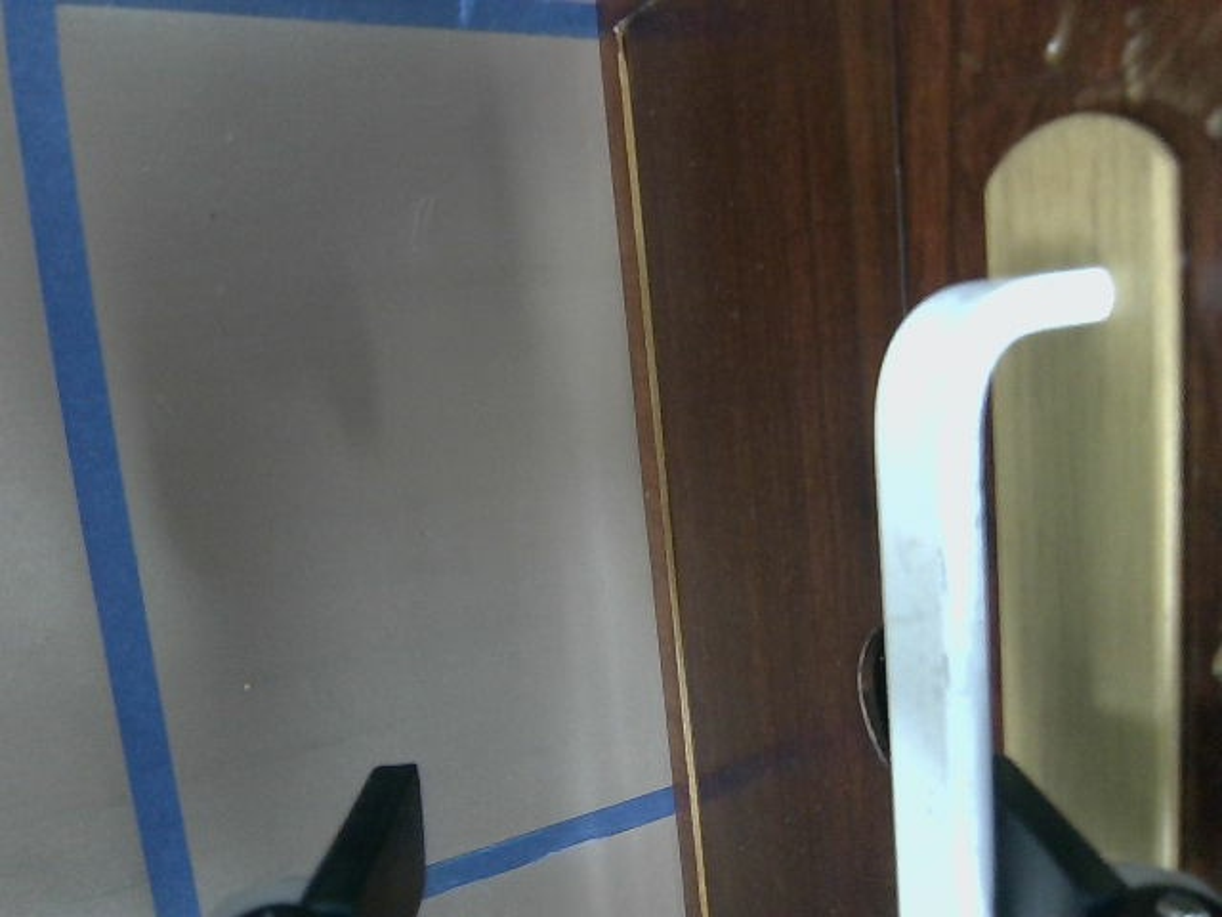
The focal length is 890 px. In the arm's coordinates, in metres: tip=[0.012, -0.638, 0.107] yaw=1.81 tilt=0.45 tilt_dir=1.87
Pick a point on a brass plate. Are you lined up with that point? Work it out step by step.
Brass plate: at (1081, 480)
Spot straight below the gripper: (498, 632)
Error right in the picture ≈ 0.039 m
Error up in the picture ≈ 0.056 m
Picture right, in the arm's axes = (cos(yaw), sin(yaw)) = (cos(1.81), sin(1.81)) = (-0.237, 0.972)
Picture up, in the arm's axes = (-sin(yaw), cos(yaw)) = (-0.972, -0.237)
Move = error right × picture right + error up × picture up = 0.039 × (-0.237, 0.972) + 0.056 × (-0.972, -0.237) = (-0.064, 0.025) m
New position = tip + move = (0.012, -0.638) + (-0.064, 0.025) = (-0.052, -0.613) m
Distance to move = √((-0.064)² + 0.025²) = 0.069 m
Lined up (within 0.02 m)? 0.069 ≥ 0.02, so no
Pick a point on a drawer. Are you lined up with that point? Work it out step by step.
Drawer: at (764, 480)
Spot straight below the gripper: (498, 632)
Error right in the picture ≈ 0.047 m
Error up in the picture ≈ 0.047 m
Picture right, in the arm's axes = (cos(yaw), sin(yaw)) = (cos(1.81), sin(1.81)) = (-0.237, 0.972)
Picture up, in the arm's axes = (-sin(yaw), cos(yaw)) = (-0.972, -0.237)
Move = error right × picture right + error up × picture up = 0.047 × (-0.237, 0.972) + 0.047 × (-0.972, -0.237) = (-0.057, 0.035) m
New position = tip + move = (0.012, -0.638) + (-0.057, 0.035) = (-0.045, -0.603) m
Distance to move = √((-0.057)² + 0.035²) = 0.067 m
Lined up (within 0.02 m)? 0.067 ≥ 0.02, so no
